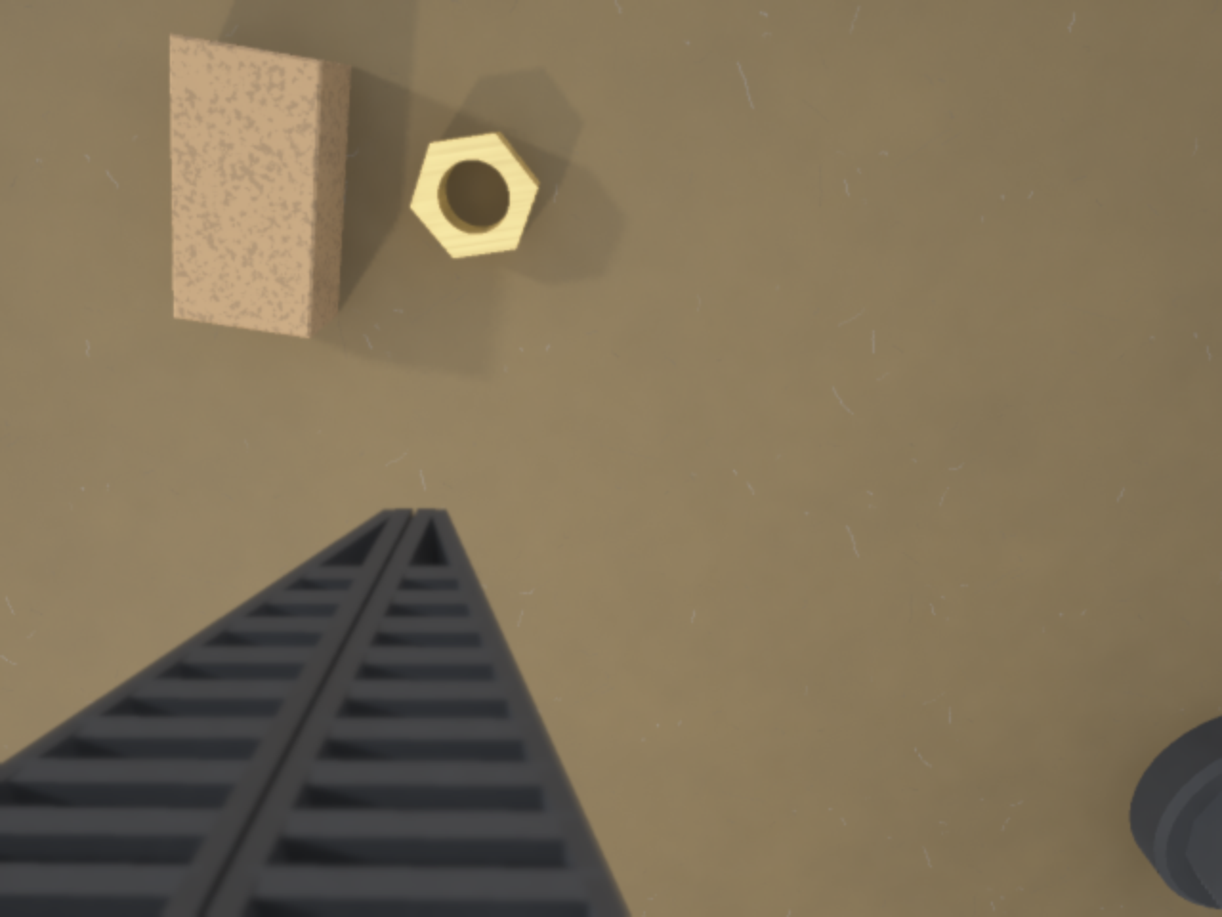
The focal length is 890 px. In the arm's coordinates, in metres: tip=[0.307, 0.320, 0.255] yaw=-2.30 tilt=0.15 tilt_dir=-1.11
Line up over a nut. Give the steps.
Nut: pixel (440, 207)
Spot straight below the gripper: (510, 302)
Gap right in the image: about -0.017 m
Gap up in the image: about 0.031 m
Image right, in the arm's axes = (cos(yaw), sin(yaw)) = (cos(-2.30), sin(-2.30)) = (-0.666, -0.746)
Image up, in the arm's axes = (-sin(yaw), cos(yaw)) = (0.746, -0.666)
Move = gap right * image right + gap up * image up = -0.017 * (-0.666, -0.746) + 0.031 * (0.746, -0.666) = (0.034, -0.008) m
Target = tip + move = (0.307, 0.320) + (0.034, -0.008) = (0.341, 0.312) m
Distance to move = sqrt(0.034^2 + (-0.008)^2) = 0.035 m
Lined up before moving (within 0.02 m)? 0.035 >= 0.02, so no
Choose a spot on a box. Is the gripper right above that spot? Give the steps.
Box: pixel (256, 186)
Spot straight below the gripper: (510, 302)
Gap right in the image: about -0.063 m
Gap up in the image: about 0.039 m
Image right, in the arm's axes = (cos(yaw), sin(yaw)) = (cos(-2.30), sin(-2.30)) = (-0.666, -0.746)
Image up, in the arm's axes = (-sin(yaw), cos(yaw)) = (0.746, -0.666)
Move = gap right * image right + gap up * image up = -0.063 * (-0.666, -0.746) + 0.039 * (0.746, -0.666) = (0.071, 0.021) m
Target = tip + move = (0.307, 0.320) + (0.071, 0.021) = (0.378, 0.341) m
Distance to move = sqrt(0.071^2 + 0.021^2) = 0.074 m
Lined up (within 0.02 m)? 0.074 >= 0.02, so no
